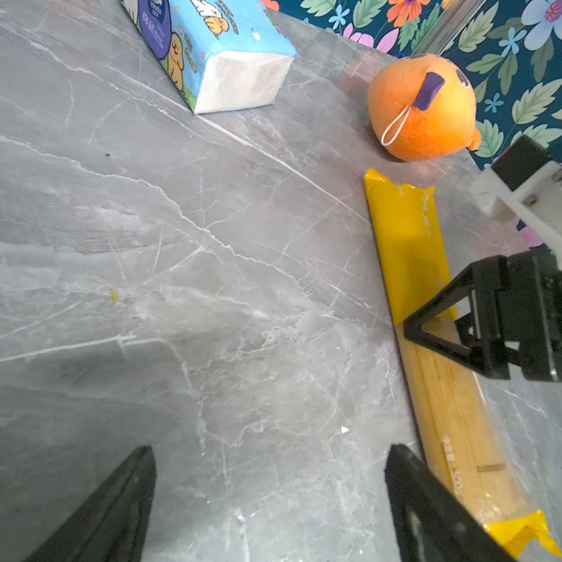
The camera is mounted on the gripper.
<question>Does shifting the gripper leftward increase its distance from the light-blue tissue pack @ (219, 43)?</question>
<answer>No</answer>
<question>Horizontally in the frame, is the orange plush toy @ (422, 104) to the right or left of the hand?</question>
<answer>right</answer>
<question>Suppose the gripper extends 40 cm forward. Do the fingertips end up short of the point level with the orange plush toy @ (422, 104)?</question>
<answer>No</answer>
<question>Moving forward 10 cm, would the gripper's fingertips go farther than the light-blue tissue pack @ (219, 43)?</question>
<answer>No</answer>
